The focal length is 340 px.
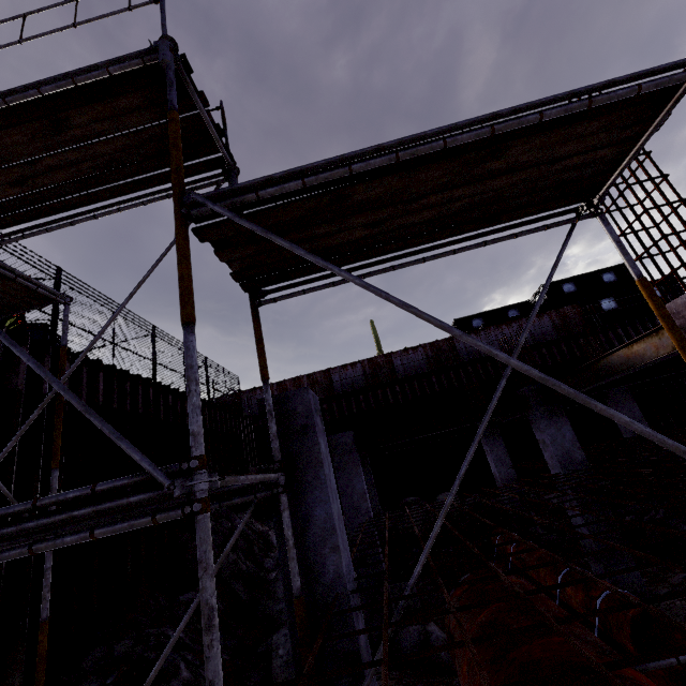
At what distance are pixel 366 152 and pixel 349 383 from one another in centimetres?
1925

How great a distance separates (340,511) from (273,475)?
1.25 metres

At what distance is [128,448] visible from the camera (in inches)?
75.7

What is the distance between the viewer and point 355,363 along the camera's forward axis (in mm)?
21750

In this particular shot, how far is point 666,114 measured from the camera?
2840mm

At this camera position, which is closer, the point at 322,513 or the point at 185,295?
the point at 185,295

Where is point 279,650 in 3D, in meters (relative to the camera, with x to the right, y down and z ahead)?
(-1.18, 5.69, 6.36)

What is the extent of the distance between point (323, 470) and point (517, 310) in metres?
27.3

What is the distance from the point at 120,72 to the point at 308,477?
438 cm

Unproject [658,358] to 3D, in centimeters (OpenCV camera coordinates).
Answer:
(423, 21, 460)

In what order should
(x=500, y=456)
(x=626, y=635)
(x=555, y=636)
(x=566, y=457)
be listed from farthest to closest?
(x=500, y=456)
(x=566, y=457)
(x=626, y=635)
(x=555, y=636)

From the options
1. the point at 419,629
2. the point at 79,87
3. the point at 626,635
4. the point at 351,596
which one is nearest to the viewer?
the point at 351,596

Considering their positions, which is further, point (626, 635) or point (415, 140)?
point (626, 635)

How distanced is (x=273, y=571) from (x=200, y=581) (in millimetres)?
11056

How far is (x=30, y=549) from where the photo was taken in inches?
72.4

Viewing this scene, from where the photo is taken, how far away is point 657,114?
9.43 ft

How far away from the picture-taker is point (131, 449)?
6.30 ft

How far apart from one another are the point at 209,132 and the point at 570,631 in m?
6.01

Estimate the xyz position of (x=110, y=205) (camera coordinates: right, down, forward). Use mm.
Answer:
(-3208, -1904, 4742)

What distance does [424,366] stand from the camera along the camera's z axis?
2117 cm

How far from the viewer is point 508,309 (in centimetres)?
2692

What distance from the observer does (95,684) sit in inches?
215

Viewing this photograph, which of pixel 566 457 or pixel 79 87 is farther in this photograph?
pixel 566 457
